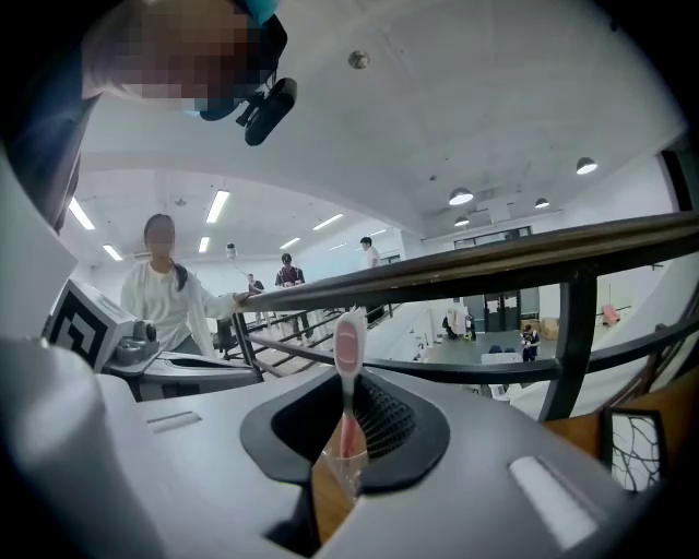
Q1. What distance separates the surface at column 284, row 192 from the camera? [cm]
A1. 366.1cm

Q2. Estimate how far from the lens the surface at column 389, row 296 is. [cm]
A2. 31.0cm

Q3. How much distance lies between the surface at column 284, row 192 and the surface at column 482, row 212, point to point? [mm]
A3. 6234mm

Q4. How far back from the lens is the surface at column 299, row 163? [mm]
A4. 1569mm

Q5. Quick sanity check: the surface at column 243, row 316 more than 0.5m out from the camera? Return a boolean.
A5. True

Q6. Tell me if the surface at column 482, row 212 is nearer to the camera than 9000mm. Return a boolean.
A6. True

